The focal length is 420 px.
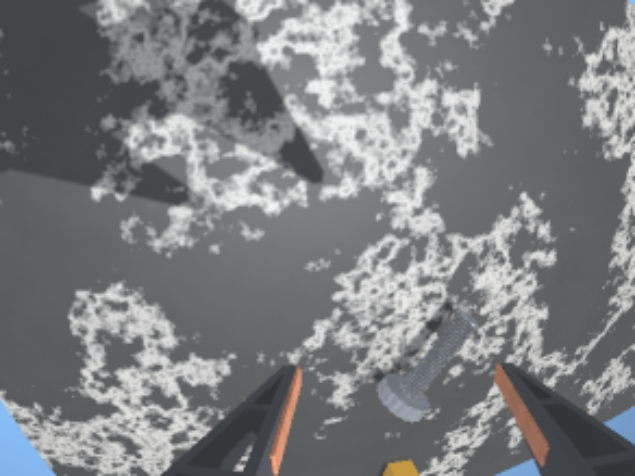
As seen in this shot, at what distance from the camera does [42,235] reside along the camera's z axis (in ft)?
0.59

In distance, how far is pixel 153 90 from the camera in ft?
0.55

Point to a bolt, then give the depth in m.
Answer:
[409, 390], 0.259 m

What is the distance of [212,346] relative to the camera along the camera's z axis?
234 mm

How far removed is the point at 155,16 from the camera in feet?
0.51

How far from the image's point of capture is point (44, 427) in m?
0.23

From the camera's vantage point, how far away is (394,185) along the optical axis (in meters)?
0.22

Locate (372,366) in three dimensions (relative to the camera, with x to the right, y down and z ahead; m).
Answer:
(0.037, 0.087, 0.274)

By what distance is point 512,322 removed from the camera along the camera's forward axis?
29.4cm

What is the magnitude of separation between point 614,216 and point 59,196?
1.208 feet

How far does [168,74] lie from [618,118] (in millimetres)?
280

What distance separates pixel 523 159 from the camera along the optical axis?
0.23 meters

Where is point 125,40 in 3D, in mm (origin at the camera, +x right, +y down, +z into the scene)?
(-84, -86, 156)
